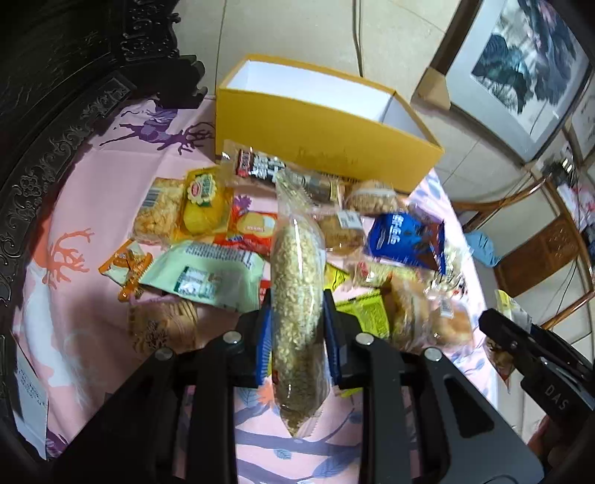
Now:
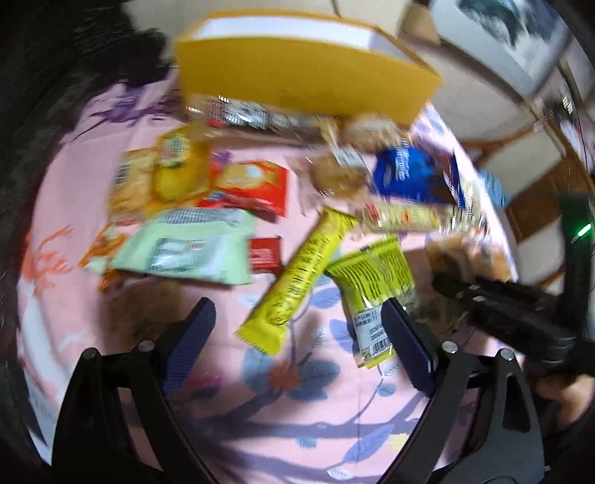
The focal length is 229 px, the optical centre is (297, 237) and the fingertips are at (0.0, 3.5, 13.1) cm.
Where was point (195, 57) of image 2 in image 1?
[233, 105]
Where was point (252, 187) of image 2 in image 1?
[266, 236]
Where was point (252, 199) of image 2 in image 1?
[265, 246]
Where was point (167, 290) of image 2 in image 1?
[184, 310]
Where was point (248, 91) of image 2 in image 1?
[274, 145]
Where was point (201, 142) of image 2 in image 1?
[227, 187]
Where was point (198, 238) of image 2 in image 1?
[217, 272]
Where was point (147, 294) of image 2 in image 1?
[165, 310]
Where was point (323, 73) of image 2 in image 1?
[339, 140]
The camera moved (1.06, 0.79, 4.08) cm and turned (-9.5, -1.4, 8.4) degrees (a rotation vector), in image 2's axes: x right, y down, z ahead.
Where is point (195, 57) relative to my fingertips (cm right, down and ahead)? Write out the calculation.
In image 1: (233, 105)
Lens distortion: too large to triangulate
Estimated depth ≈ 16.4 cm
Right of the camera ≈ -10.5 cm
Down from the camera ≈ -18.5 cm
Offset = (right, down, depth) - fingertips = (-10.5, -18.5, 16.4) - (0.0, 3.5, 13.1) = (-10.5, -22.0, 3.3) cm
Would closing now pinch that exact spot? no
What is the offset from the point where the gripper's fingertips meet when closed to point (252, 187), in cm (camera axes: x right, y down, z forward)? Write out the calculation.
In image 1: (266, 236)
Lens distortion: too large to triangulate
Estimated depth ≈ 19.4 cm
Right of the camera = (x - centre x) · depth / focal length = (252 - 297) · 19.4 / 229 = -3.8 cm
Down from the camera = (y - centre y) · depth / focal length = (187 - 237) · 19.4 / 229 = -4.2 cm
Offset = (right, down, depth) - fingertips = (-3.8, -4.2, 19.4) - (0.0, 3.5, 13.1) = (-3.8, -7.7, 6.3) cm
Would closing now pinch that exact spot? no
